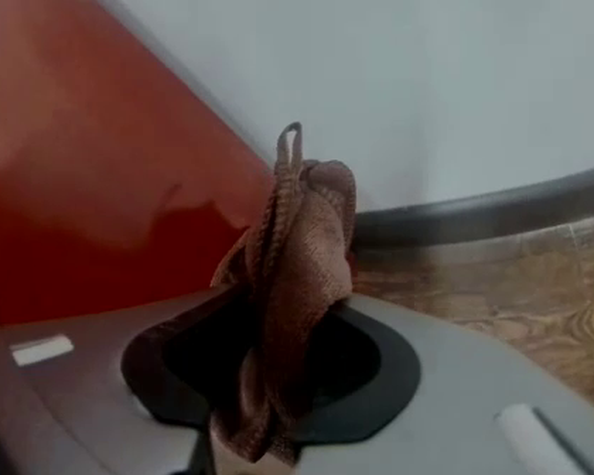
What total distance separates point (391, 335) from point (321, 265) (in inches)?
1.61

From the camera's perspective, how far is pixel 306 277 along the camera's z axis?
97mm

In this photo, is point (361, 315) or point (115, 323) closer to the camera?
point (115, 323)

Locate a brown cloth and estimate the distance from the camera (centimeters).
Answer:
[300,242], 10.0 centimeters

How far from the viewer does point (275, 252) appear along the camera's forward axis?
98 millimetres

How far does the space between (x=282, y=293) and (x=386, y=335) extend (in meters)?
0.05

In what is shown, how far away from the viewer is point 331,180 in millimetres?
108

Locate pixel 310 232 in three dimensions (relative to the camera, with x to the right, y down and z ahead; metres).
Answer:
(0.006, -0.002, 0.101)

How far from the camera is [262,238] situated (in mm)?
98

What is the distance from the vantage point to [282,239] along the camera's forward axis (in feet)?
0.32

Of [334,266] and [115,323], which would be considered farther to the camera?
[334,266]

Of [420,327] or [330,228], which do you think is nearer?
[420,327]

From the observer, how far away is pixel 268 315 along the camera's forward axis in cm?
10.2

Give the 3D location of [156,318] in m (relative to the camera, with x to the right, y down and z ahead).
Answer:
(-0.048, 0.031, 0.067)

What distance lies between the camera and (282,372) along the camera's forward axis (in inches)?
3.96

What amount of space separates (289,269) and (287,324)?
0.99 inches

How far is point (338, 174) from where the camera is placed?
0.11 m

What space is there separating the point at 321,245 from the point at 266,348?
57 mm

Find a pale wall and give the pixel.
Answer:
[392,0]
